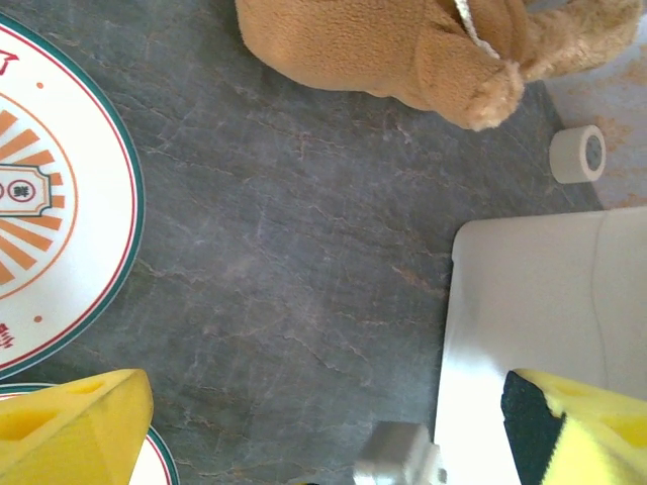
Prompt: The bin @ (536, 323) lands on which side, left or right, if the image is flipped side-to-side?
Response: Left.

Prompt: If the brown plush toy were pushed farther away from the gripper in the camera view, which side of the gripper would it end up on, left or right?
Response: Right.

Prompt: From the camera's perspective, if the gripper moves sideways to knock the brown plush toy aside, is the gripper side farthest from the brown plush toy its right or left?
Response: Left.

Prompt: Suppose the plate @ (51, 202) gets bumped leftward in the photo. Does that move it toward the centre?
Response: No.

